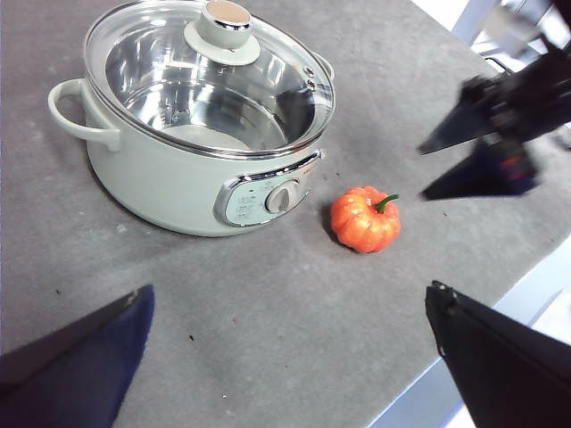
Were the lid moved across to the gripper's other side, would it appear left of the gripper in the image?
A. yes
B. no
B. no
Looking at this photo, which side of the orange pumpkin holds the lid, right or left?
A. left
B. right
A. left
If the image is read out row by row starting from the top, is the knob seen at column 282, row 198 reached after the lid?
A. no
B. yes
B. yes
